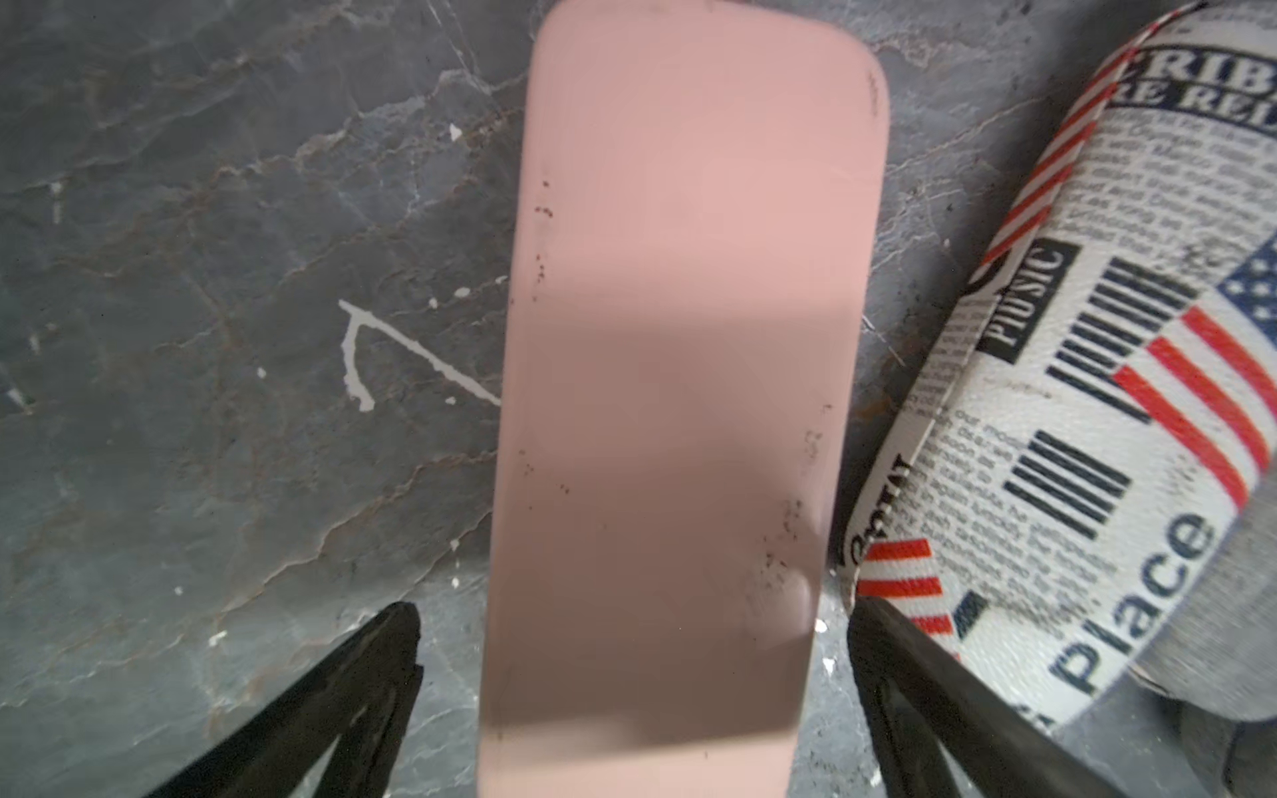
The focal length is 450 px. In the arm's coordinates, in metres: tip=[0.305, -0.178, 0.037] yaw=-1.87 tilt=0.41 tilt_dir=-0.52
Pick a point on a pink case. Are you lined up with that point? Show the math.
Pink case: pixel (692, 332)
Where the gripper would land: (637, 634)
Error right in the image ≈ 0.010 m
Error up in the image ≈ 0.060 m
Image right, in the arm's axes = (cos(yaw), sin(yaw)) = (cos(-1.87), sin(-1.87)) = (-0.295, -0.956)
Image up, in the arm's axes = (-sin(yaw), cos(yaw)) = (0.956, -0.295)
Move = error right × image right + error up × image up = 0.010 × (-0.295, -0.956) + 0.060 × (0.956, -0.295) = (0.054, -0.027) m
New position = tip + move = (0.305, -0.178) + (0.054, -0.027) = (0.359, -0.205) m
Length of the move = √(0.054² + (-0.027)²) = 0.060 m
Lined up (within 0.02 m)? 0.060 ≥ 0.02, so no
